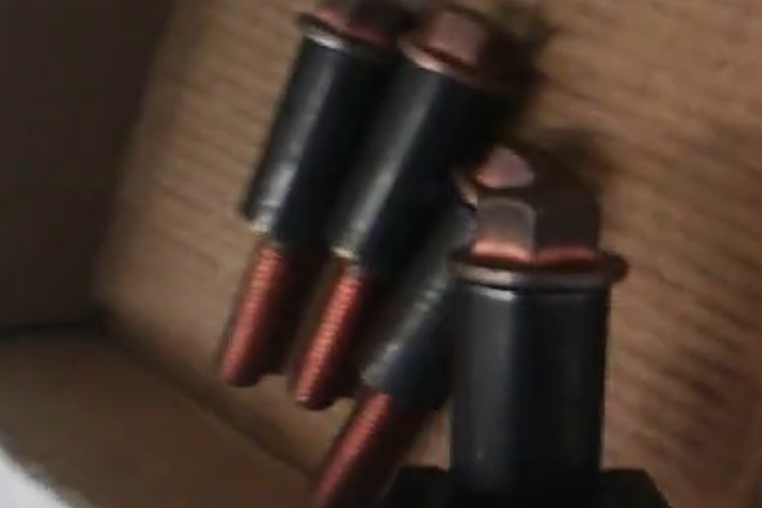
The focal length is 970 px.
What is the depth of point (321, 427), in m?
0.184
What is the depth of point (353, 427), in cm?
16.7
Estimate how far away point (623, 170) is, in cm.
15.5
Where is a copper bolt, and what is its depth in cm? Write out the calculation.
Position in the image: (267, 309)
Edge pixels: (235, 308), (293, 328)
Apparent size = √((293 - 235)² + (328 - 308)²) = 61 px
Real size ≈ 1.1 cm
Depth = focal length × real size / apparent size = 970 × 1.1 / 61 = 17.5 cm
